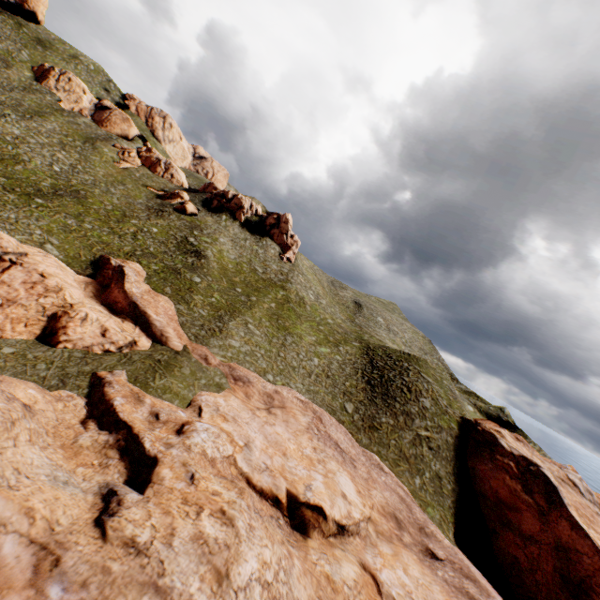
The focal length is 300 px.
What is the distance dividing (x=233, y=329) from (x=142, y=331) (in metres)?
10.4

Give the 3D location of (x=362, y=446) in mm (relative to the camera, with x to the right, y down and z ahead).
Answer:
(6449, 15176, 31031)

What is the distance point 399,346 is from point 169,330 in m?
52.8

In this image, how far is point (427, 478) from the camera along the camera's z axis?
3119 centimetres

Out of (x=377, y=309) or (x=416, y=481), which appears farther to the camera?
(x=377, y=309)

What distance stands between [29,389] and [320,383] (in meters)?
26.8

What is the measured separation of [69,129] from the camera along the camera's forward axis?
204 ft

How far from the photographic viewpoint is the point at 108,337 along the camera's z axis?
26328mm

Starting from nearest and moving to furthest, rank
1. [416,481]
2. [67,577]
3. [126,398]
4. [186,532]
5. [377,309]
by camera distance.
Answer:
1. [67,577]
2. [186,532]
3. [126,398]
4. [416,481]
5. [377,309]

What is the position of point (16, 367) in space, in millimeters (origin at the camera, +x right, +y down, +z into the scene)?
(-20280, 4860, 21453)

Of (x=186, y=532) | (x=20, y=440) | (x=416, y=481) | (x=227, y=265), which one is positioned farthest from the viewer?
(x=227, y=265)

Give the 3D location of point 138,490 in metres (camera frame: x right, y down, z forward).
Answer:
(-7.89, 9.31, 14.63)

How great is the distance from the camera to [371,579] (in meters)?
17.4

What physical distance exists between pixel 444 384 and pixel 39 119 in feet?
288

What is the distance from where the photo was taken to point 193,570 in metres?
11.4

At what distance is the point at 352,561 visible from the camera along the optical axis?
17.9 metres

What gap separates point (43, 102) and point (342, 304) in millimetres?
78875

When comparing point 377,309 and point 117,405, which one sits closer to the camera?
point 117,405

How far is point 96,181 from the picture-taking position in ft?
181

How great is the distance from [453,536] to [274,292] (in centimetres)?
3831

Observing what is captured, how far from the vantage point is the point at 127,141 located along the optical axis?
249 ft

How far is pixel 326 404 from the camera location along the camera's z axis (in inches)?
1345

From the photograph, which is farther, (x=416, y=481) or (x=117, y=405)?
(x=416, y=481)
